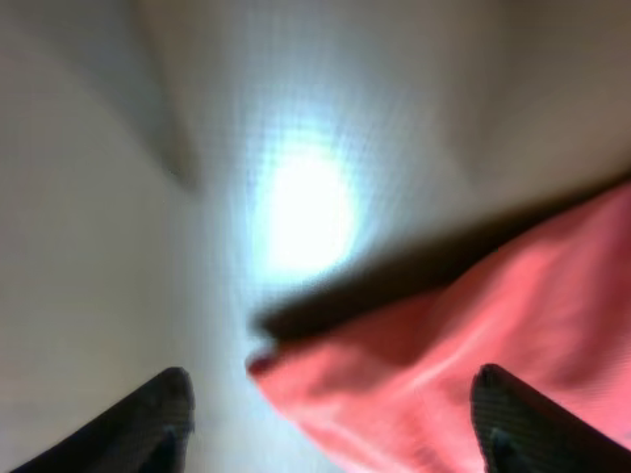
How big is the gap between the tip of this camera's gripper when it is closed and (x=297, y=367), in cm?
5.2

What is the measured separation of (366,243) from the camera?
0.415ft

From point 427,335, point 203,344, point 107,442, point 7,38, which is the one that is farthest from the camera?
point 203,344

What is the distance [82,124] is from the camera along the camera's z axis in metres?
0.098

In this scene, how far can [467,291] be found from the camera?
128 millimetres

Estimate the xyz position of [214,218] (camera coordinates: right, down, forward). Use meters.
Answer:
(-0.027, -0.005, 0.118)

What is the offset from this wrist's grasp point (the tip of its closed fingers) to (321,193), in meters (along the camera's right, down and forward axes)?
(-0.001, -0.045, 0.019)

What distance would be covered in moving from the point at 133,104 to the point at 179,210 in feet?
0.099

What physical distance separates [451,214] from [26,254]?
0.121m

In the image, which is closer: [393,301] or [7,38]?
[7,38]

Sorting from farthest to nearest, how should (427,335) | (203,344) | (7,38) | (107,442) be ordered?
(203,344) > (427,335) > (7,38) > (107,442)

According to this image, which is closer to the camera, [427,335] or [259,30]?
[259,30]

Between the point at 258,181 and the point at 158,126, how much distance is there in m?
0.027

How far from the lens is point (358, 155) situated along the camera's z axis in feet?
0.350

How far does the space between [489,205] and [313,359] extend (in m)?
0.075

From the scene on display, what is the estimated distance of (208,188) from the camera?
4.38 inches

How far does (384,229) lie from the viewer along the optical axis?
0.404 feet

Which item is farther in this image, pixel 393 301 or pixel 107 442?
pixel 393 301

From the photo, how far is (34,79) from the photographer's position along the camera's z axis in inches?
3.58

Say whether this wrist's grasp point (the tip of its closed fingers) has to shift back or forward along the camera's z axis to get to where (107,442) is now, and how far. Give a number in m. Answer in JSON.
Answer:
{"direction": "back", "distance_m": 0.033}

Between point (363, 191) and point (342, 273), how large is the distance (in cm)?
3.2

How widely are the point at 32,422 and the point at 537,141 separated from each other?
219 millimetres

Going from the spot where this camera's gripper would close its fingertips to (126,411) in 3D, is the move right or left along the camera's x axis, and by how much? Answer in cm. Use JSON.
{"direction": "left", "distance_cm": 3.4}

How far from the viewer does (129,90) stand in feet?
0.306

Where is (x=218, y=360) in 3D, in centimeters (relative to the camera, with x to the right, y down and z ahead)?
(-3.6, 4.7, 16.2)

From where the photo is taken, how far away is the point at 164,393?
8.1cm

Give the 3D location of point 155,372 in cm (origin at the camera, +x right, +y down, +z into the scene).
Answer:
(-6.1, 5.2, 16.5)
